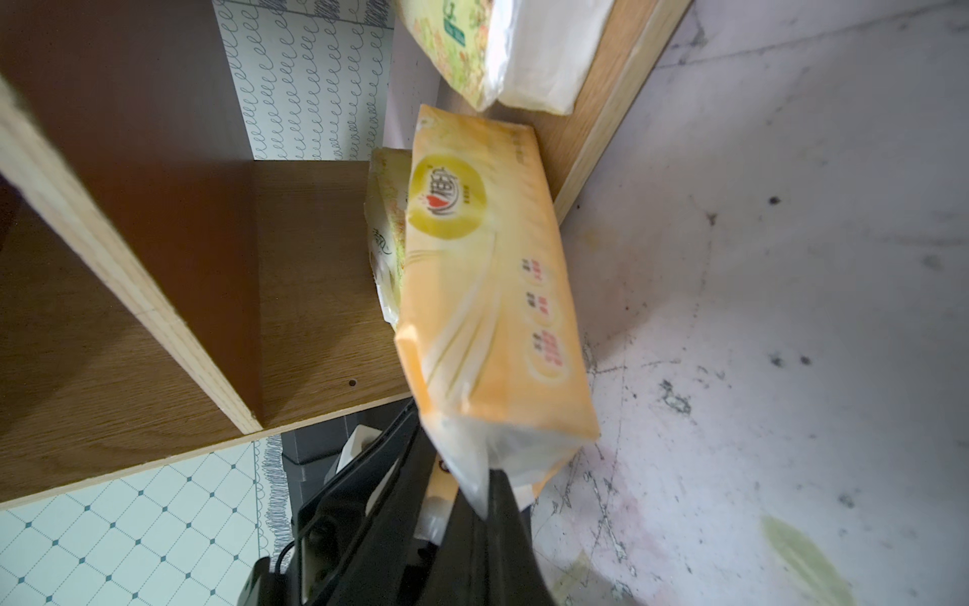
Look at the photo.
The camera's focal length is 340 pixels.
What's the depth of the peach-yellow pack at 489,352 in this frame?
1. 6 cm
2. 9 cm
3. 14 cm
2.
What is the length of the peach-yellow pack at 489,352 at its widest or tallest, whichever is longer?
1. 5 cm
2. 13 cm
3. 3 cm
4. 8 cm
2.
